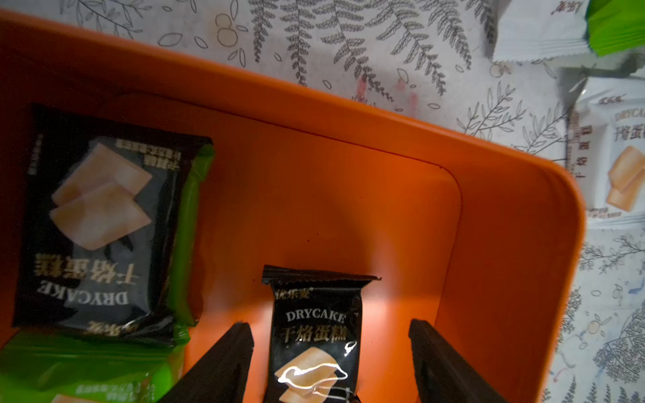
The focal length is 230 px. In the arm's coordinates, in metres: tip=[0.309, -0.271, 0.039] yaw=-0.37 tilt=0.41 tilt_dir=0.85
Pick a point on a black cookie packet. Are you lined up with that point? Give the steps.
Black cookie packet: at (314, 348)
Where the gripper would land: (323, 318)
Offset right in the image ≈ -0.004 m
Offset up in the image ≈ -0.014 m
Image right, in the arm's axes = (cos(yaw), sin(yaw)) = (cos(-0.37), sin(-0.37)) = (0.932, -0.362)
Image up, in the arm's axes = (-sin(yaw), cos(yaw)) = (0.362, 0.932)
Move = offset right × image right + offset up × image up = -0.004 × (0.932, -0.362) + (-0.014) × (0.362, 0.932) = (-0.009, -0.012) m
Target = tip + move = (0.309, -0.271) + (-0.009, -0.012) = (0.300, -0.283) m
Length of the move = √((-0.009)² + (-0.012)²) = 0.015 m
Lined up (within 0.02 m)? 0.015 < 0.02, so yes
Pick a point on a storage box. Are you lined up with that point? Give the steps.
Storage box: at (506, 244)
Where the gripper would land: (323, 318)
Offset right in the image ≈ 0.072 m
Offset up in the image ≈ 0.035 m
Image right, in the arm's axes = (cos(yaw), sin(yaw)) = (cos(-0.37), sin(-0.37)) = (0.932, -0.362)
Image up, in the arm's axes = (-sin(yaw), cos(yaw)) = (0.362, 0.932)
Move = offset right × image right + offset up × image up = 0.072 × (0.932, -0.362) + 0.035 × (0.362, 0.932) = (0.080, 0.007) m
Target = tip + move = (0.309, -0.271) + (0.080, 0.007) = (0.389, -0.264) m
Length of the move = √(0.080² + 0.007²) = 0.080 m
Lined up (within 0.02 m)? 0.080 ≥ 0.02, so no
